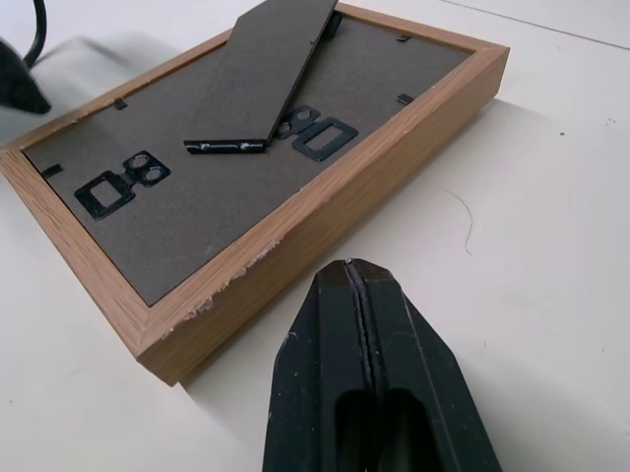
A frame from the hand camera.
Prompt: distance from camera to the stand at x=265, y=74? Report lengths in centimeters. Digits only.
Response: 15.9

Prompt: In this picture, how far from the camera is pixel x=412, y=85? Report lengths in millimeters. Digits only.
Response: 146

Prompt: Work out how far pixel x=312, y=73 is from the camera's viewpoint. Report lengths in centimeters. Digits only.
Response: 16.3

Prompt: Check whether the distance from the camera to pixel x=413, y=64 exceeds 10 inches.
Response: No.

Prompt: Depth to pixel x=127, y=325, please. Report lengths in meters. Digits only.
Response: 0.093

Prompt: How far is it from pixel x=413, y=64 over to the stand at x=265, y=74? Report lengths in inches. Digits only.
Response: 2.4

